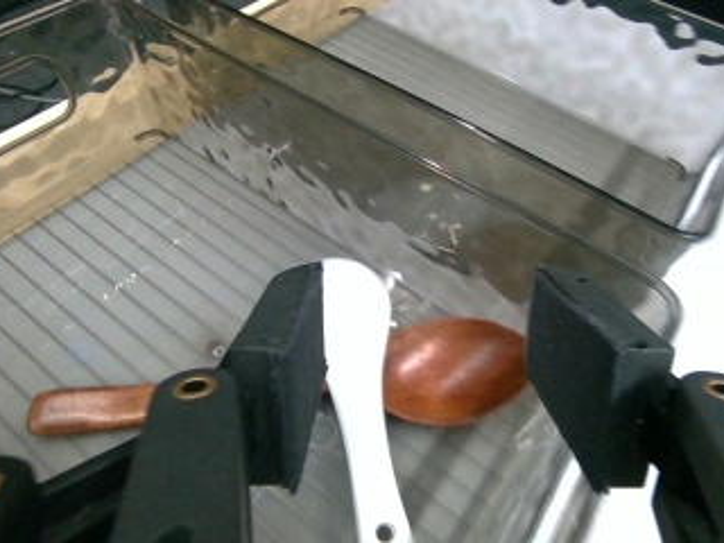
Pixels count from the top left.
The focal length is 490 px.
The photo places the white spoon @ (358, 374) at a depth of 17.8 cm.
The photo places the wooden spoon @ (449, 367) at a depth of 18.0 cm.
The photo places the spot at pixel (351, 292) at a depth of 19.6 cm.
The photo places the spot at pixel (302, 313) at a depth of 8.7 cm.
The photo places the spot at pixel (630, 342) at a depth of 7.0 cm.
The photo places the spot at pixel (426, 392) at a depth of 17.8 cm.
